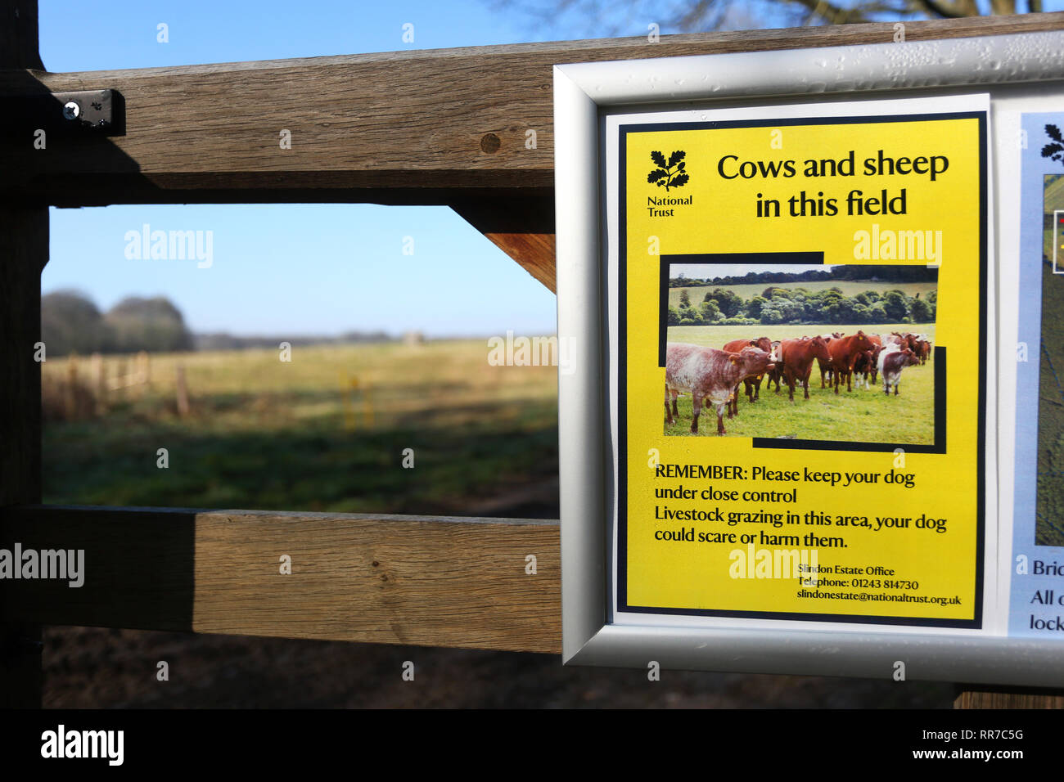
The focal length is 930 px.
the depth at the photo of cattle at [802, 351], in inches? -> Somewhere near 19.8 in.
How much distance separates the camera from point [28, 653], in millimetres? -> Looks like 627 mm.
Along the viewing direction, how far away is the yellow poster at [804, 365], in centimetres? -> It's roughly 50.2 cm from the lens.
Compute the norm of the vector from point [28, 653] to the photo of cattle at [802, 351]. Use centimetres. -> That's roughly 54.1 cm.
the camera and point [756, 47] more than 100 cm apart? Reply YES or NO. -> NO
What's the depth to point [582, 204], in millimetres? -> Somewhere near 513 mm.
